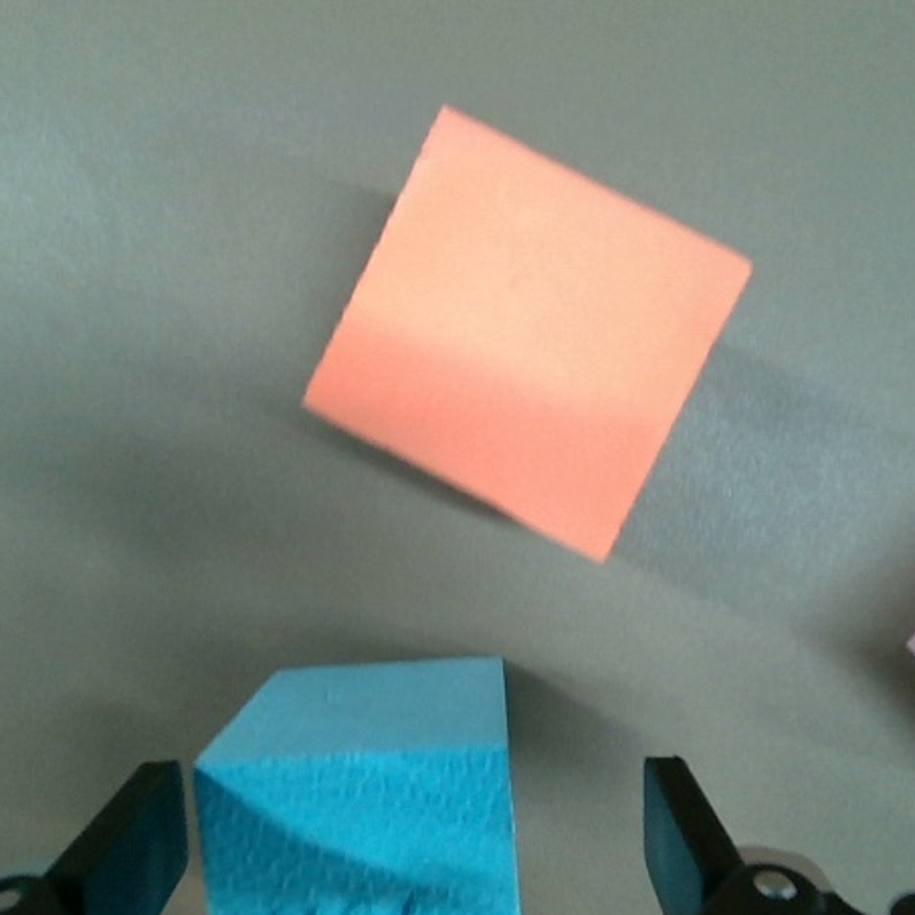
A vertical line sweeps across the photo from right to left. Which does it reach last, the blue block @ column 352, row 792 or the orange block @ column 532, row 322?
the blue block
Leave the rightmost of the two items and take the other. Which one gets taken, the orange block @ column 532, row 322 or the blue block @ column 352, row 792?
the blue block
